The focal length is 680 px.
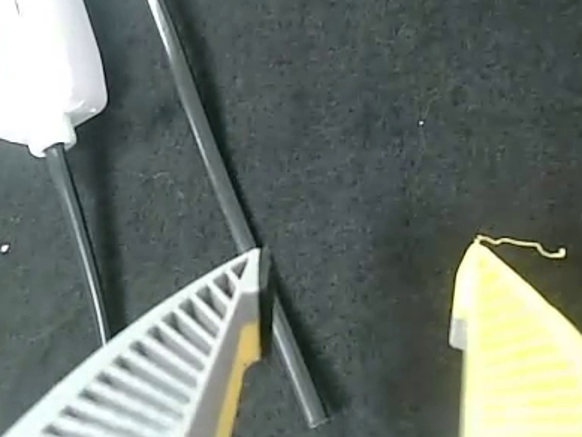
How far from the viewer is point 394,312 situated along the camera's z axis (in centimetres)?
14.6

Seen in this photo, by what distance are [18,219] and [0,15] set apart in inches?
2.06

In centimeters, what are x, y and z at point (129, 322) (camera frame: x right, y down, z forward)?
(-3.8, 2.4, 16.5)

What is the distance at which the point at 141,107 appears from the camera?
0.172 meters

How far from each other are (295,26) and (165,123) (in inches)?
1.59

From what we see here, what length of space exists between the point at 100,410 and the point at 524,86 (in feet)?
0.344

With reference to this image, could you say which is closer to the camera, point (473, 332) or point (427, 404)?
point (473, 332)

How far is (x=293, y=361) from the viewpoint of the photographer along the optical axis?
5.88 inches

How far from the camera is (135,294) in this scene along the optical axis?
16.6cm

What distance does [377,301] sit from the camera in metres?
0.147

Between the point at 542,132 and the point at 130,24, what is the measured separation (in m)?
0.107

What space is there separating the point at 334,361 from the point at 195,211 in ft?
0.157

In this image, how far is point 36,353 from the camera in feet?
0.567

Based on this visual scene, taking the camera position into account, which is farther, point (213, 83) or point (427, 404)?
point (213, 83)

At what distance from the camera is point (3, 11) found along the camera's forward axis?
0.169m

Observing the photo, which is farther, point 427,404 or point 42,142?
point 42,142

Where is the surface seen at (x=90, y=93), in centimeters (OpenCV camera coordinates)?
(-5.0, -3.1, 16.8)

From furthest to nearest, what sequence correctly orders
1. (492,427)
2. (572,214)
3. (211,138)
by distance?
(211,138) > (572,214) > (492,427)

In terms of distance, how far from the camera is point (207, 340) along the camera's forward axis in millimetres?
105

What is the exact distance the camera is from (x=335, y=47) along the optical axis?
0.517 ft

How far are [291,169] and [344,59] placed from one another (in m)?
0.029

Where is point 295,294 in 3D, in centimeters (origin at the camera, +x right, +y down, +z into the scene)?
(0.1, 1.7, 15.3)

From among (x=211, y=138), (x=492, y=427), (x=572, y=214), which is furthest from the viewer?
(x=211, y=138)
